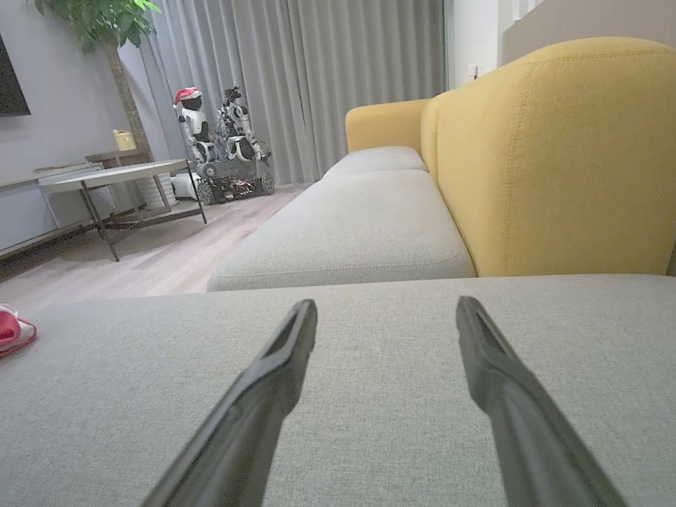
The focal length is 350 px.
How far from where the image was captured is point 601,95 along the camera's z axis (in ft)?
1.487

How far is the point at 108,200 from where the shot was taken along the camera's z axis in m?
2.849

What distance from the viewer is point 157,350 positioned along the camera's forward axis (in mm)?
407

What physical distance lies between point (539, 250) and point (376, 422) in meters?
0.440

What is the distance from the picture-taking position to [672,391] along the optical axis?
230mm

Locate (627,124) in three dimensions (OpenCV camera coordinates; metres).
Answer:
(0.409, -0.187, 0.453)

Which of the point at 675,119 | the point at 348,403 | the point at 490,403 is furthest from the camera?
the point at 675,119

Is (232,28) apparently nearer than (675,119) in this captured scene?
No

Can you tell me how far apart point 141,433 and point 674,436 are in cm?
40.4

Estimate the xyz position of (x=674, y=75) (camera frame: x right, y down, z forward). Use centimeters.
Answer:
(46.9, -25.3, 43.4)

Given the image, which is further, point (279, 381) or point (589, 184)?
point (589, 184)

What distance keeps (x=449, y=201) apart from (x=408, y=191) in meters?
0.134

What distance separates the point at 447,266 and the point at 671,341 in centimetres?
39.0

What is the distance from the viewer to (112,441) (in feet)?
0.943

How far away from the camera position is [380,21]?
11.072ft

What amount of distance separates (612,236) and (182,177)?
3780 millimetres

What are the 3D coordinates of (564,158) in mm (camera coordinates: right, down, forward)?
(334, -142, 485)

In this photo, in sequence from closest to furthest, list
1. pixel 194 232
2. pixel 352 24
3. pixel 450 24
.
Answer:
1. pixel 194 232
2. pixel 450 24
3. pixel 352 24

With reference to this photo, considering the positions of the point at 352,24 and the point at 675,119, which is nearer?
the point at 675,119

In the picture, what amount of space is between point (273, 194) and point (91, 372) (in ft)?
10.718

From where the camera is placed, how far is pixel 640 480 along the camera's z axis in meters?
0.178

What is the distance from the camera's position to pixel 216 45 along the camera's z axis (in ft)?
12.177

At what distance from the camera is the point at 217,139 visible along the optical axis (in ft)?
12.088
